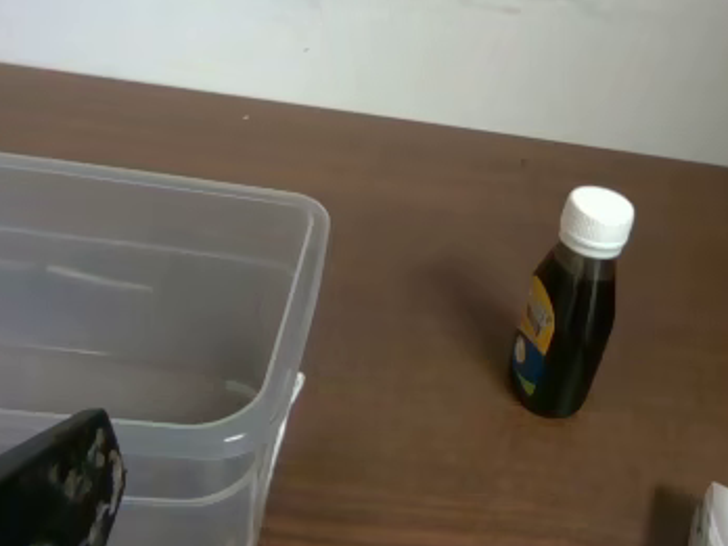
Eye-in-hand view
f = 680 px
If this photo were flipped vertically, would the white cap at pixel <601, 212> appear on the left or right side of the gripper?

right

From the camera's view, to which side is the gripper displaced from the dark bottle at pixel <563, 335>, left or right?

left

